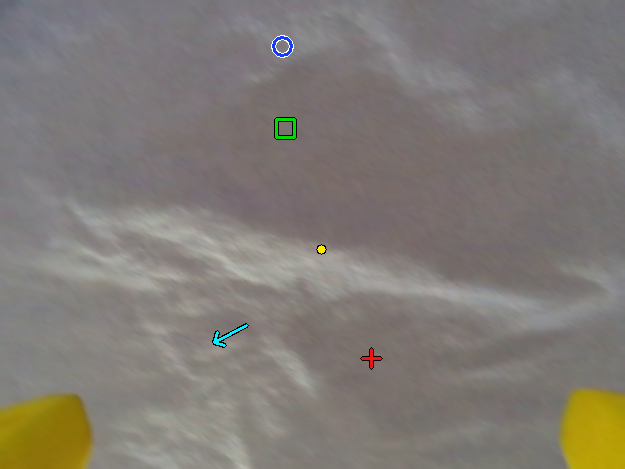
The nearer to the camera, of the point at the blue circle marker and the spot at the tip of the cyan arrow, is the point at the blue circle marker.
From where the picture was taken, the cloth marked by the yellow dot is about 0.135 m away.
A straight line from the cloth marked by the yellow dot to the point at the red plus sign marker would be 0.038 m long.
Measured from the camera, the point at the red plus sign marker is 0.143 m away.
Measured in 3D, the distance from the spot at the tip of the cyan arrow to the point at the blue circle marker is 0.090 m.
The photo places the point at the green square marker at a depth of 0.125 m.
